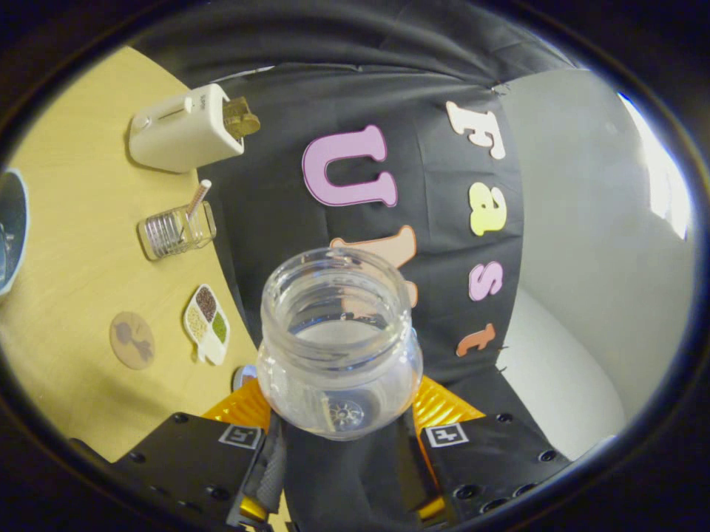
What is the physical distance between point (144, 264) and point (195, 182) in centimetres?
35.7

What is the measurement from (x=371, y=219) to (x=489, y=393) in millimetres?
1137

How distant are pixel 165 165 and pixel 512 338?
1853mm

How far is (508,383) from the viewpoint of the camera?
971 mm

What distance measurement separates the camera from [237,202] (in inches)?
27.27

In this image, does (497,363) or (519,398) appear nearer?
(519,398)

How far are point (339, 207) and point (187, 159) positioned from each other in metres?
0.504

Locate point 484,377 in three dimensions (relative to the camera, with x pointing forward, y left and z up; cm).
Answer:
(104.7, -71.5, -68.6)

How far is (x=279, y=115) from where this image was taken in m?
0.661

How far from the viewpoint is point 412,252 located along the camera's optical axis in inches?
33.05

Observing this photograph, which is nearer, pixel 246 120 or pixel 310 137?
pixel 246 120

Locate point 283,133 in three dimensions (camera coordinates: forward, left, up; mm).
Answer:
(681, 235, 519)

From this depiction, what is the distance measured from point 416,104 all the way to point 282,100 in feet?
1.693

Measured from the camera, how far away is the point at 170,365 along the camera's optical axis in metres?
0.253

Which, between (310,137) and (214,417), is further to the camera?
(310,137)

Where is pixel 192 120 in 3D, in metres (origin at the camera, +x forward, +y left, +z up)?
(0.227, 0.231, 0.248)

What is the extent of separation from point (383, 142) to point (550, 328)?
68.03 inches

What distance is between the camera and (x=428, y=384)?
110 millimetres

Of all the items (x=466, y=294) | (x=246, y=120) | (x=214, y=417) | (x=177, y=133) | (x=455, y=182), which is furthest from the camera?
(x=466, y=294)

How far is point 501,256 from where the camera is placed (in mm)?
955

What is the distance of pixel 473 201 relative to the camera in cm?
86.5

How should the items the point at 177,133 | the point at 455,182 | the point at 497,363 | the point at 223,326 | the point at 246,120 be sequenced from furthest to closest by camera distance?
the point at 497,363 → the point at 455,182 → the point at 223,326 → the point at 246,120 → the point at 177,133

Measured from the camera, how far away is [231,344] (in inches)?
19.31
